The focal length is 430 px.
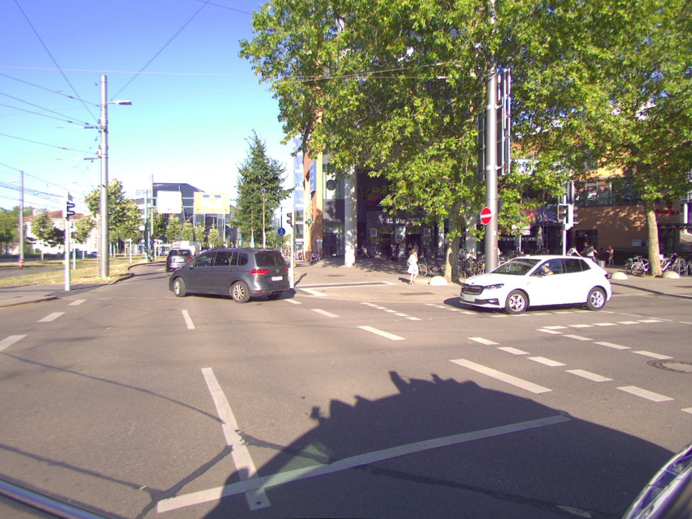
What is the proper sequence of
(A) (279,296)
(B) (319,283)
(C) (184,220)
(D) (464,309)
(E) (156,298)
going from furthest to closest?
(C) (184,220) → (B) (319,283) → (A) (279,296) → (E) (156,298) → (D) (464,309)

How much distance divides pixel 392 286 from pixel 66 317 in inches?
461

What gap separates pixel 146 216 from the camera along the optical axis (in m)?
44.9

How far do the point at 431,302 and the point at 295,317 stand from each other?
200 inches

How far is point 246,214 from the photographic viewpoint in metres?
36.6

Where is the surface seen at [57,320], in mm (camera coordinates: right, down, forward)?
(-5832, 1187, 8470)

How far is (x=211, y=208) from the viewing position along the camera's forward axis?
46.2 m

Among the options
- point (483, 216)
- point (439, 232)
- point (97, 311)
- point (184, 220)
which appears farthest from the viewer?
point (184, 220)

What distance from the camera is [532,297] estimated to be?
11.0 m

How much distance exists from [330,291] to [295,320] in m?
6.74

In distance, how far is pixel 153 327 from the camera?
7.86 m

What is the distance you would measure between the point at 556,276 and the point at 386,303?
176 inches

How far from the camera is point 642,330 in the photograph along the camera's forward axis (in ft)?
27.4

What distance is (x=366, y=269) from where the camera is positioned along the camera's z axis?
27980 millimetres

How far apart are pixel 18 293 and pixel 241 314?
7494 millimetres

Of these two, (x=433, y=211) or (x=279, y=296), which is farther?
(x=433, y=211)

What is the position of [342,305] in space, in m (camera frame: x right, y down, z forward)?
(-0.10, 1.22, 12.00)

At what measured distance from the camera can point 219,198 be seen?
1823 inches

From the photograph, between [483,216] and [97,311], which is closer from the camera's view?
[97,311]

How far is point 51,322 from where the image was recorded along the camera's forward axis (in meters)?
8.19

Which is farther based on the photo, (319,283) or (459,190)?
(319,283)

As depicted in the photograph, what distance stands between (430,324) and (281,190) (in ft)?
57.9

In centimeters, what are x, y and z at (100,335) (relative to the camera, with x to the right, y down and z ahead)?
(-413, 124, 708)
